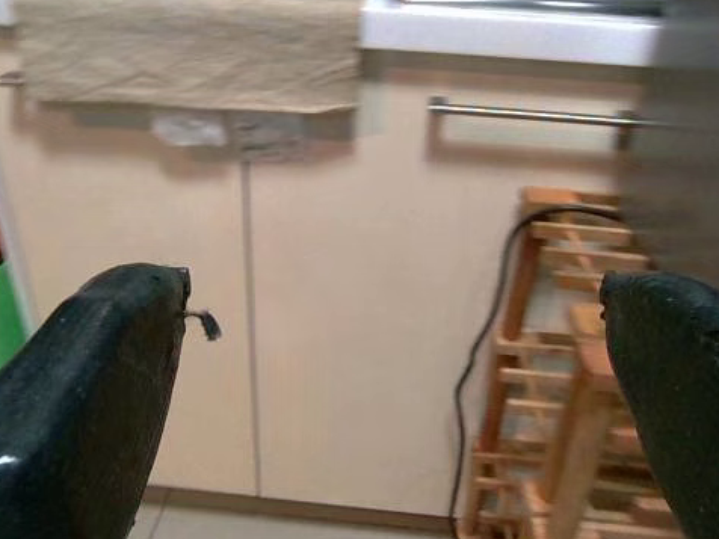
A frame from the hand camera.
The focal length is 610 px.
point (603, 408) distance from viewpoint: 16.0in.
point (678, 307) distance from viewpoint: 3.2in.
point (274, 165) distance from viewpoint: 24.3in.
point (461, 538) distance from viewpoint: 34.7in.
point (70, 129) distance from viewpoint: 24.1in.
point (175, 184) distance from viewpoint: 25.1in.
